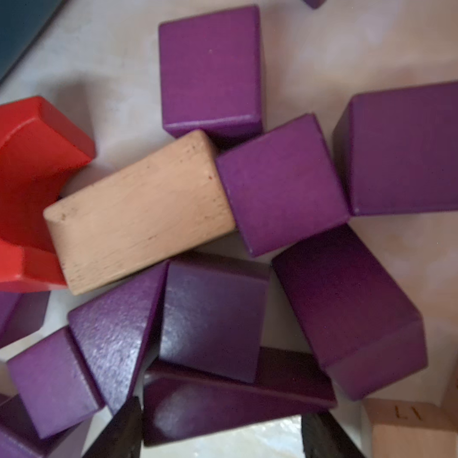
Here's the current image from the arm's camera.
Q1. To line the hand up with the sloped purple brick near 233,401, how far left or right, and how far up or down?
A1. 0.4 centimetres right; 1.3 centimetres up

